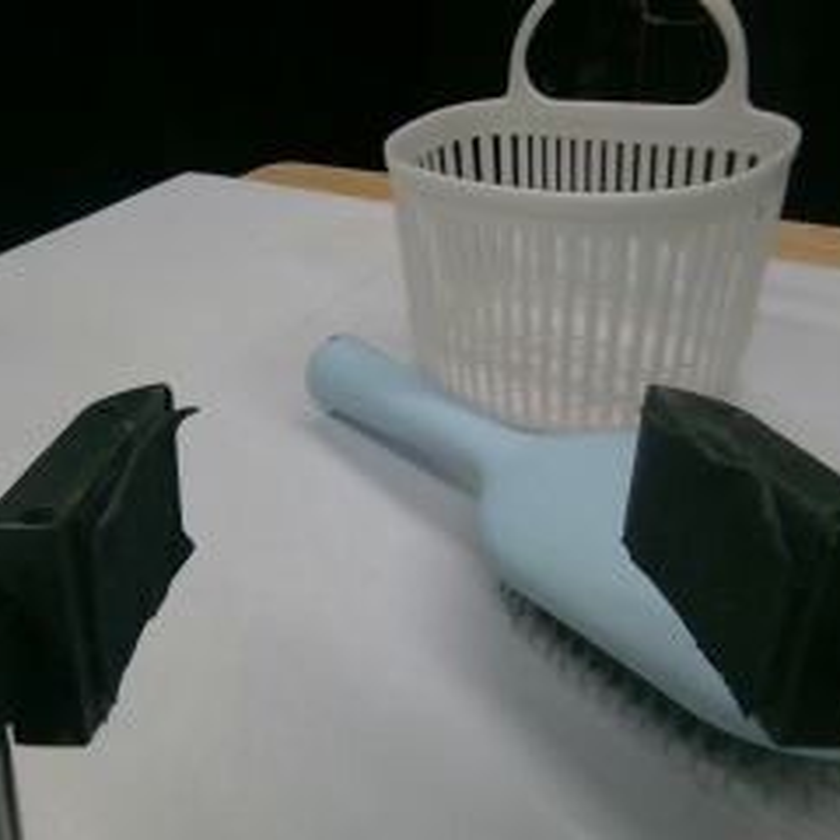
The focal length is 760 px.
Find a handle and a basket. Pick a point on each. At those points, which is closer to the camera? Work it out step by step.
Handle: pixel (369, 390), depth: about 27.4 cm
Basket: pixel (586, 211), depth: about 21.8 cm
Depths: 21.8 < 27.4
Answer: basket
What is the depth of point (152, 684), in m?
0.21
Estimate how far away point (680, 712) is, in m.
0.18
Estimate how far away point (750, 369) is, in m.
0.29
